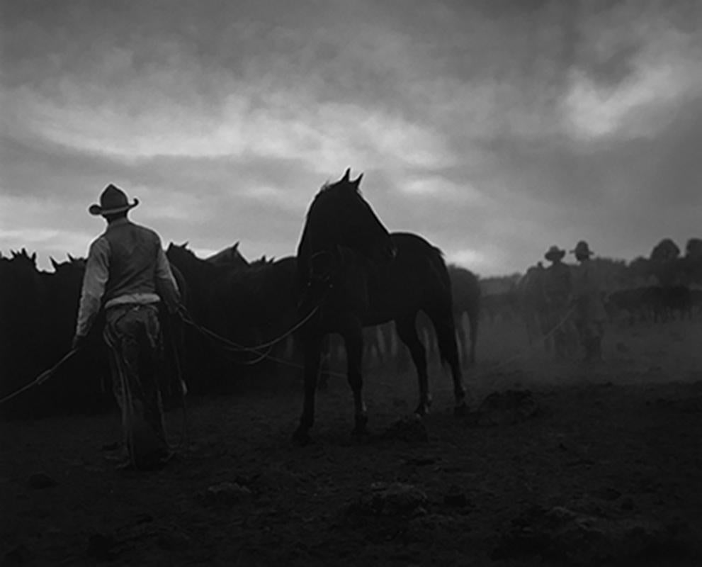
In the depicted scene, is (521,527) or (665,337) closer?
(521,527)

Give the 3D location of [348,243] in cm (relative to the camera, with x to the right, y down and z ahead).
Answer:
(-3, -38, 639)

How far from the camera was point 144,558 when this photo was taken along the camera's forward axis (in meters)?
3.34

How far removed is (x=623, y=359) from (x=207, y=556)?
514 inches

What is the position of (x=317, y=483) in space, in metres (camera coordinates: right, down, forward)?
(-0.23, 1.39, 4.67)

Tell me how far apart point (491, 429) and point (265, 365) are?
6.28 metres

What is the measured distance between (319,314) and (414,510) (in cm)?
282

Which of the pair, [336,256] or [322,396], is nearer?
[336,256]

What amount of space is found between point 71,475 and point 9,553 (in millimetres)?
2001

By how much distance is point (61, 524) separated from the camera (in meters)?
4.02

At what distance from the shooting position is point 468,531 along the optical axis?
11.4 feet

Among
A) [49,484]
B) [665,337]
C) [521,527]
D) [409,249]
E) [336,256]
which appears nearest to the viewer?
[521,527]

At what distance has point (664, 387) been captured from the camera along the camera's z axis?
8.27 m

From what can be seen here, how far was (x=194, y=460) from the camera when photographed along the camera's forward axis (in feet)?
18.7

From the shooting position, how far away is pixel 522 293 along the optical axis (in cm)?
2080

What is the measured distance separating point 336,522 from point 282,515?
37 cm

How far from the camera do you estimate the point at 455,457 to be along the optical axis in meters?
5.21

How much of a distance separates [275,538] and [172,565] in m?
0.57

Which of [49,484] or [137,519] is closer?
[137,519]

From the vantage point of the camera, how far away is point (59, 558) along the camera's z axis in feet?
11.3

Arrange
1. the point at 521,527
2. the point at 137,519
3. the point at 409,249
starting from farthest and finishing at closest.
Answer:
1. the point at 409,249
2. the point at 137,519
3. the point at 521,527

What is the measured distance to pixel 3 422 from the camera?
9094 millimetres

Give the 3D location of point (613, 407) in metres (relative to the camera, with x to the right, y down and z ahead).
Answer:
(2.72, 1.29, 6.94)
